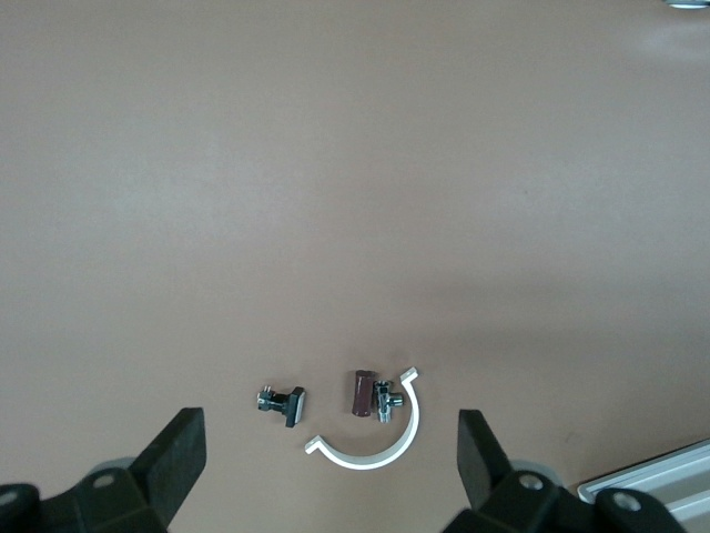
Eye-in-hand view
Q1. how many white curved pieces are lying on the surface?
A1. just one

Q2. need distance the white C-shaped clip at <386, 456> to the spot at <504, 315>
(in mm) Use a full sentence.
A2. A string stretched from the white C-shaped clip at <386, 456> to the spot at <504, 315> would measure 272 mm.

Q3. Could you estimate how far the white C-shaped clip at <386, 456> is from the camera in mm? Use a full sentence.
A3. The image puts the white C-shaped clip at <386, 456> at a depth of 631 mm.

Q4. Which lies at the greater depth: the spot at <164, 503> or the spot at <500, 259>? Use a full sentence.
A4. Of the spot at <164, 503> and the spot at <500, 259>, the one with the larger depth is the spot at <500, 259>.

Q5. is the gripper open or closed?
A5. it's open

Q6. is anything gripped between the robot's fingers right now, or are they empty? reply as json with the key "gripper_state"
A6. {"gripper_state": "empty"}

